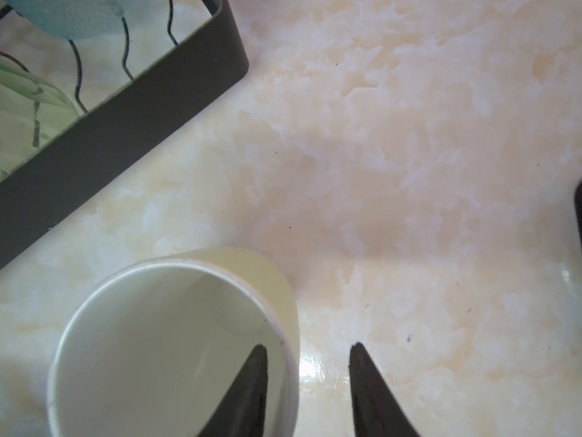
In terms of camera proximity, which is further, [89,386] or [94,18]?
[94,18]

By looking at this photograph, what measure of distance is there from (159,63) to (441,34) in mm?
194

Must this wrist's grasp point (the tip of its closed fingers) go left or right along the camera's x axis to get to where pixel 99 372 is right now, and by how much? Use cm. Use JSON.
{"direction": "left", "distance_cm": 7.7}

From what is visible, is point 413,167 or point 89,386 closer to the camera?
point 89,386

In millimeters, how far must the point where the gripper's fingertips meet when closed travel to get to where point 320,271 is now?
90

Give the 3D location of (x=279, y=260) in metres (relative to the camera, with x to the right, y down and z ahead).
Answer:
(-0.008, 0.030, 0.183)

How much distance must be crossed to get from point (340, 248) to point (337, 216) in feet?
0.074

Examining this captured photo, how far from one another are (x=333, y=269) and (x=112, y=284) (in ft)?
0.435

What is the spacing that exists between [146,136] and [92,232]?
91 millimetres

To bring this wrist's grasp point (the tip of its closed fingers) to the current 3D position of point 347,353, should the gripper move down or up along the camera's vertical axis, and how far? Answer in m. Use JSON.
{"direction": "down", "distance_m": 0.043}

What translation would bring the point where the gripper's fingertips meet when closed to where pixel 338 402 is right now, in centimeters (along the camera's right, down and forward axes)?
(3.1, 7.7, 8.5)

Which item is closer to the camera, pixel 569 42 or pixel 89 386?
pixel 89 386

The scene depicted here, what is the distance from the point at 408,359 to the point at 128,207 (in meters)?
0.234

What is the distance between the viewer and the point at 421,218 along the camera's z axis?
0.176m

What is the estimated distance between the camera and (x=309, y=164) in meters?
0.182

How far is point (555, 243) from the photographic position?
16.9 cm

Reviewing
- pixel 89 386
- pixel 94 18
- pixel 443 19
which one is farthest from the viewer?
pixel 443 19

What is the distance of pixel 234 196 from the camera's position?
18.5cm

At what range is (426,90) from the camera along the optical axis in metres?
0.176

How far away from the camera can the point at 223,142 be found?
0.610 ft

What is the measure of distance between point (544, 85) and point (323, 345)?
0.246 metres

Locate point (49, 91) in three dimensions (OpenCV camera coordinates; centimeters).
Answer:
(-15.2, -7.5, 16.5)

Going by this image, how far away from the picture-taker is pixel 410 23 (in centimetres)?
17.8

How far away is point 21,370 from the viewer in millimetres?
196

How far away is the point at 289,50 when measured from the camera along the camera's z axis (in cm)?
18.3

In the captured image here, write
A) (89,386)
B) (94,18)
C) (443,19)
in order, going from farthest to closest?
(443,19) > (94,18) > (89,386)

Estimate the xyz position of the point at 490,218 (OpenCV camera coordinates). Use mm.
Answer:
(150, 0, 172)
